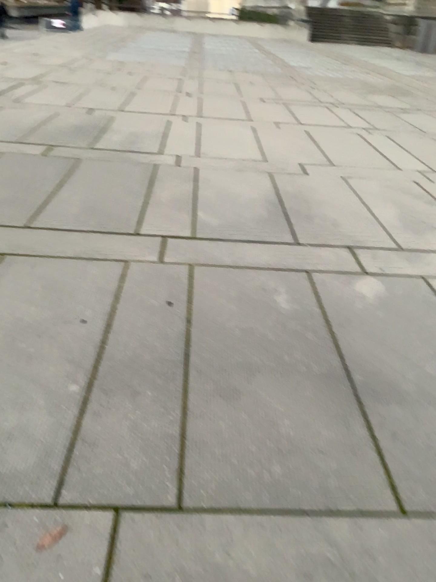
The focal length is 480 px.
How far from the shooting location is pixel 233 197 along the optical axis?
4.24 m

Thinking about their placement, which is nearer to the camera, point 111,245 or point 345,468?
point 345,468

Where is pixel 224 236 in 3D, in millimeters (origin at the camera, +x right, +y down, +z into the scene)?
(55, -346, 3459)

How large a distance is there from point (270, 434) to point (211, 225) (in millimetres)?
2061

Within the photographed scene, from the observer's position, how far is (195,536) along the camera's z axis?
1466 millimetres

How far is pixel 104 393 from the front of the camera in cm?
198

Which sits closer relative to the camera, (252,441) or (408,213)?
(252,441)

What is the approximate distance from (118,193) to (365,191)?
237 cm

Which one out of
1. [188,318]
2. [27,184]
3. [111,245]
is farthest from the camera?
[27,184]

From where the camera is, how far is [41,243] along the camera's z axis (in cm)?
315

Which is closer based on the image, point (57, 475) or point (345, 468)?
point (57, 475)

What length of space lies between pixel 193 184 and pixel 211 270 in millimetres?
1727

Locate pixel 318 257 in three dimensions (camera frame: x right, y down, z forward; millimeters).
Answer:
(688, -189, 3285)

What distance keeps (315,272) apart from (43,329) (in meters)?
1.68

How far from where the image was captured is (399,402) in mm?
2074

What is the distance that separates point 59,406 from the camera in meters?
1.89

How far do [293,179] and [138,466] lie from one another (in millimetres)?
3724

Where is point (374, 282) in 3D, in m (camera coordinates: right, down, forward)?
(1.00, -0.02, 3.04)

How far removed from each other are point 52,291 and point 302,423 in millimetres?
1525

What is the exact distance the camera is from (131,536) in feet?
4.76

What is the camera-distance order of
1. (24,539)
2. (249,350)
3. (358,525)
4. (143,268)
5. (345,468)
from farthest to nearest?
(143,268) → (249,350) → (345,468) → (358,525) → (24,539)

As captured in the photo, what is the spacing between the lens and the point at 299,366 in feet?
7.37

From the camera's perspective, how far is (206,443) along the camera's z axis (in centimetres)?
179
